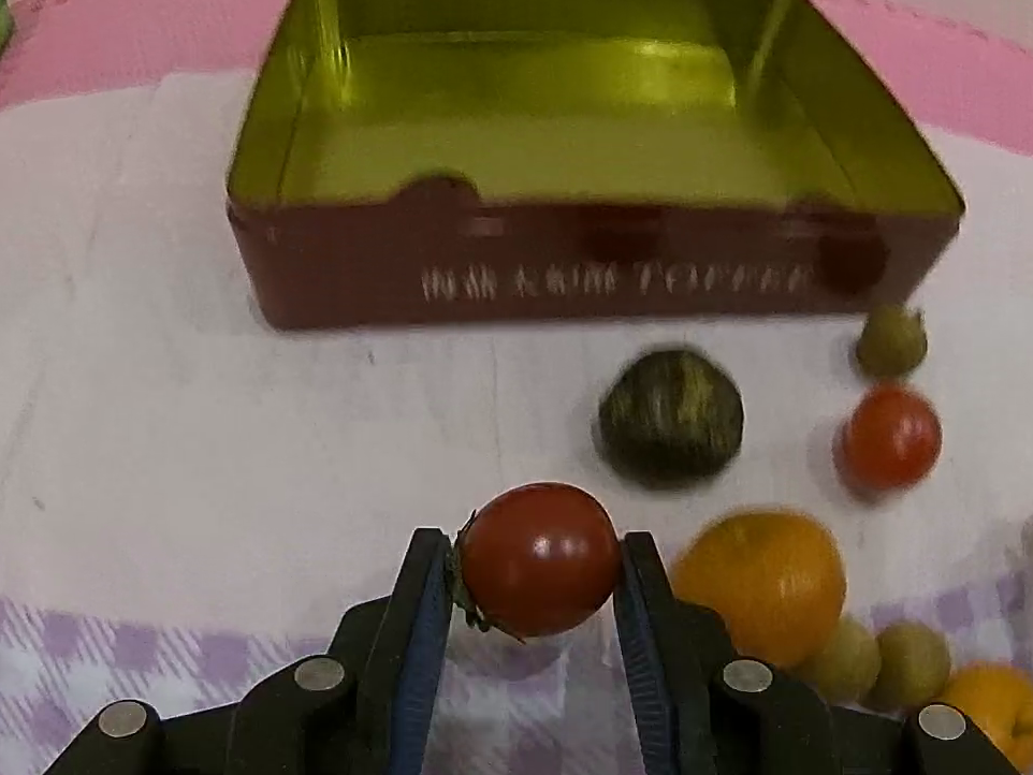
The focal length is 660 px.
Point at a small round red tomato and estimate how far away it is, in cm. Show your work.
Location: (541, 561)
Edge pixels: (455, 579), (619, 542)
Size in pixels = √((619 − 455)² + (579 − 542)²) = 168 px
Actual size ≈ 2.9 cm
Depth = focal length × actual size / size in pixels = 660 × 2.9 / 168 = 11.4 cm
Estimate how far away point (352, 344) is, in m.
0.194
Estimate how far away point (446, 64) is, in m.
0.279
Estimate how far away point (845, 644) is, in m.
0.136
